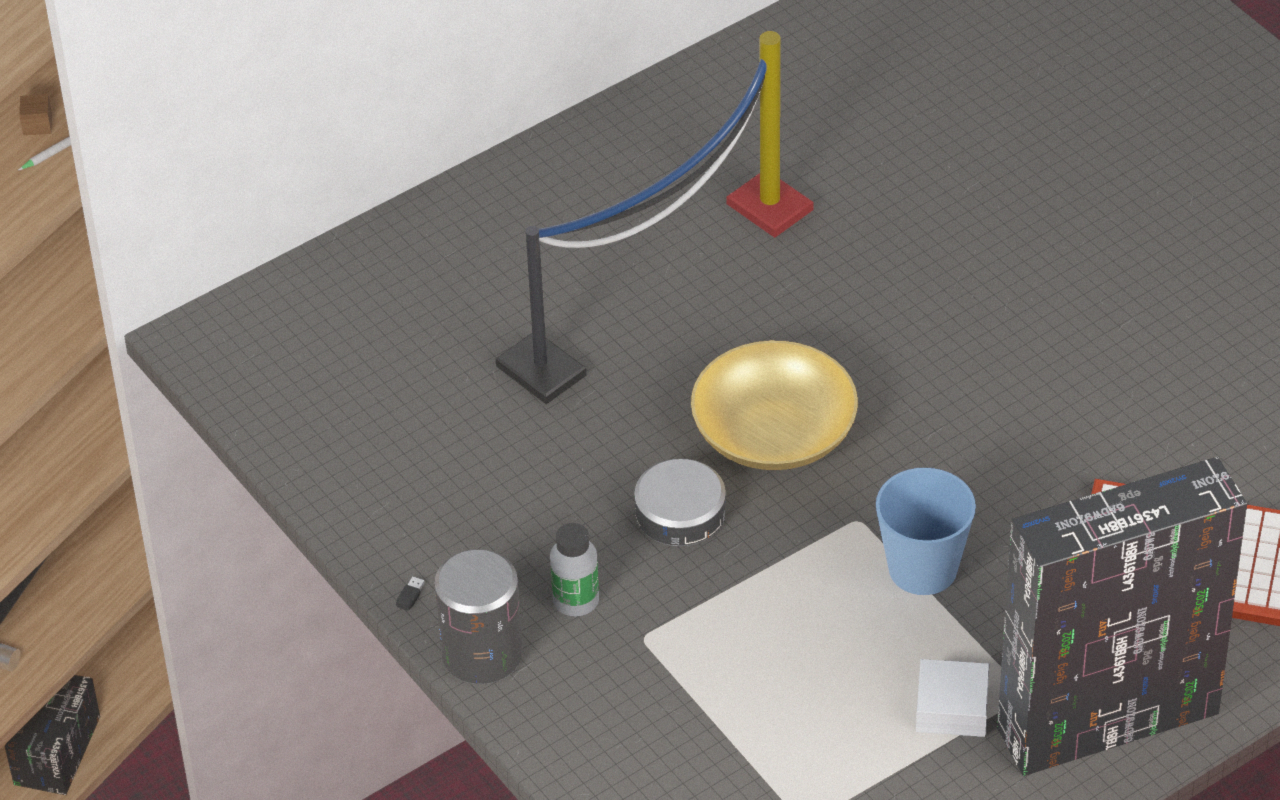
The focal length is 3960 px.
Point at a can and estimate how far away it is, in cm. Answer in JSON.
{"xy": [479, 616], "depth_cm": 350.9}
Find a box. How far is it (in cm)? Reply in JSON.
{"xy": [1119, 614], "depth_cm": 337.6}
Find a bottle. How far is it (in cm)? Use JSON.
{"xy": [574, 571], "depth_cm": 359.0}
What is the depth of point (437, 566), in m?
3.681
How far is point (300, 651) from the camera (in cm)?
439.3
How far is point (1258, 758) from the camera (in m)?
4.655
